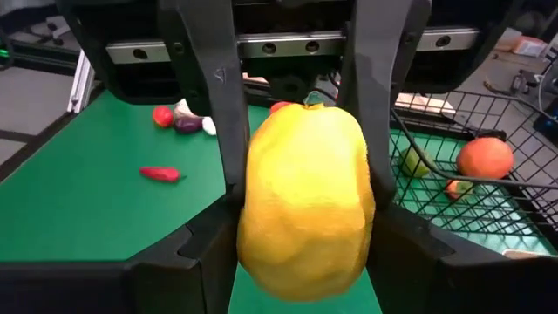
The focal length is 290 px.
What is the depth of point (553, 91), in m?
2.971
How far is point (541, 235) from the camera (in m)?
0.404
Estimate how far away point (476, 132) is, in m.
0.570
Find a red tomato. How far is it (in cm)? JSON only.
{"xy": [161, 112], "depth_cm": 44.3}
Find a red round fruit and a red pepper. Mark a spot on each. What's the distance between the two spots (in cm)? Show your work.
Red round fruit: pixel (485, 157), depth ≈ 43.2 cm
Red pepper: pixel (167, 174), depth ≈ 36.5 cm
Offset in the image plane ≈ 46.2 cm
Depth offset = 43.2 - 36.5 = 6.7 cm
Straight-line distance = sqrt(offset in the image plane^2 + depth offset^2) = sqrt(46.2^2 + 6.7^2) = 46.7 cm
